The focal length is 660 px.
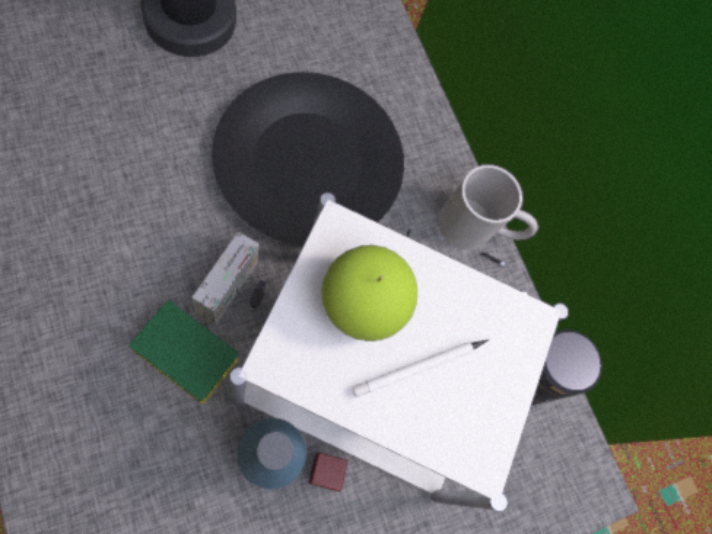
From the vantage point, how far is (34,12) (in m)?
0.822

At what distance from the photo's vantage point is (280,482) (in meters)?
0.587

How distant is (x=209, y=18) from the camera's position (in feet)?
2.698

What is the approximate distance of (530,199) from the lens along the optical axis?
1.345 meters

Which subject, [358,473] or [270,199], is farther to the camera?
[270,199]

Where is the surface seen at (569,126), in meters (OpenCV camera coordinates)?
(0.373, -0.246, 1.154)

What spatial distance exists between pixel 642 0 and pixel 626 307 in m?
0.511

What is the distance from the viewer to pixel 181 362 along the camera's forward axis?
69.3cm

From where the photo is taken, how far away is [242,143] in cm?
80.7

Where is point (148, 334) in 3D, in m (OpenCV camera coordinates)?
(-0.220, 0.072, 0.695)

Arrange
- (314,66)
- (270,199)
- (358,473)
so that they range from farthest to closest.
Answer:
(314,66), (270,199), (358,473)

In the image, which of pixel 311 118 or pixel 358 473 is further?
pixel 311 118

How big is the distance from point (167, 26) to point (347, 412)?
1.778ft

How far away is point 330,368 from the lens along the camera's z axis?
0.568m

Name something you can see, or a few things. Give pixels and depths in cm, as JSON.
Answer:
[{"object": "bottle", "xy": [272, 453], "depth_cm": 55.1}, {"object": "block", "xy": [329, 471], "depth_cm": 68.8}, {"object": "box", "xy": [225, 277], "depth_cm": 69.0}, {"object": "plate", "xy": [305, 153], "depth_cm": 82.3}]

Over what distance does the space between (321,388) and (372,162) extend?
36.1 centimetres

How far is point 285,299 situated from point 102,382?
263 mm

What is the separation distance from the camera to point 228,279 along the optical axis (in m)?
0.690
